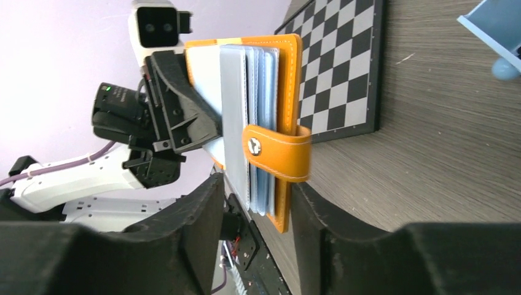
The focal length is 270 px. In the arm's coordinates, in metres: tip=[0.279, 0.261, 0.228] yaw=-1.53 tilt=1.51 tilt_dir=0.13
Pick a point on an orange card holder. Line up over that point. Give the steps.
Orange card holder: at (282, 159)
Spot straight below the gripper: (256, 178)
Gap right in the picture ≈ 0.035 m
Gap up in the picture ≈ -0.007 m (measured parallel to the ground, though from here the point appears above the landing spot)
Picture right, in the arm's axes = (cos(yaw), sin(yaw)) = (cos(-1.53), sin(-1.53)) = (0.041, -0.999)
Picture up, in the arm's axes = (-sin(yaw), cos(yaw)) = (0.999, 0.041)
Move = gap right · picture right + gap up · picture up = 0.035 · (0.041, -0.999) + (-0.007) · (0.999, 0.041) = (-0.006, -0.035) m
Target = tip + move = (0.279, 0.261) + (-0.006, -0.035) = (0.273, 0.226) m
Length of the move = √((-0.006)² + (-0.035)²) = 0.036 m
Lined up to begin with (within 0.02 m)? 0.036 ≥ 0.02, so no
